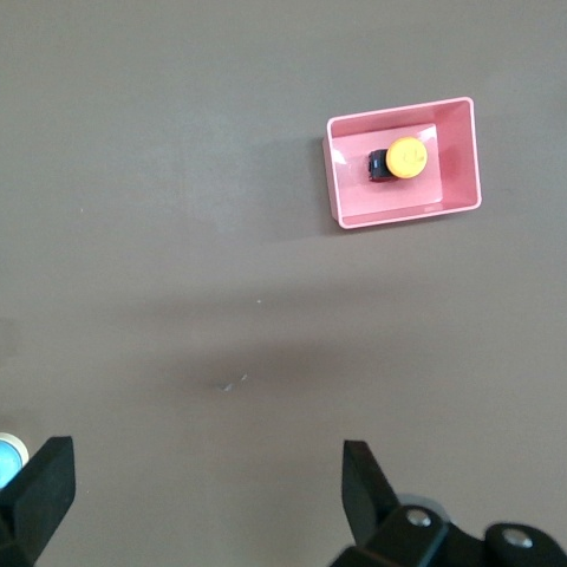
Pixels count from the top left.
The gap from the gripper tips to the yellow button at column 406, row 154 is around 36.9 centimetres.
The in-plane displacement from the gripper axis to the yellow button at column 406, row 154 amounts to 17.1 centimetres to the right and 15.3 centimetres up.
